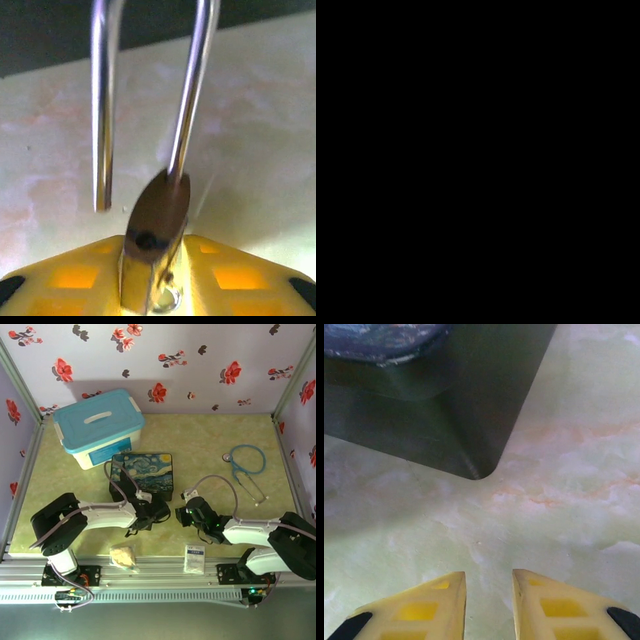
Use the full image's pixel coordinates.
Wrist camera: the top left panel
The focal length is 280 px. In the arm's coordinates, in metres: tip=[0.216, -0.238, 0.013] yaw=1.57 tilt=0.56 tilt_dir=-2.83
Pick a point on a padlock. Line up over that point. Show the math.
Padlock: pixel (155, 234)
Going straight down, the gripper lands at: (154, 231)
Offset right in the picture ~ 0.004 m
Offset up in the picture ~ 0.006 m
Picture right, in the arm's axes = (cos(yaw), sin(yaw)) = (cos(1.57), sin(1.57)) = (0.001, 1.000)
Picture up, in the arm's axes = (-sin(yaw), cos(yaw)) = (-1.000, 0.001)
Move = offset right * picture right + offset up * picture up = 0.004 * (0.001, 1.000) + 0.006 * (-1.000, 0.001) = (-0.006, 0.004) m
Goal = tip + move = (0.216, -0.238) + (-0.006, 0.004) = (0.210, -0.234) m
Length of the move = sqrt((-0.006)**2 + 0.004**2) = 0.007 m
Lined up already (within 0.02 m)? 0.007 < 0.02, so yes
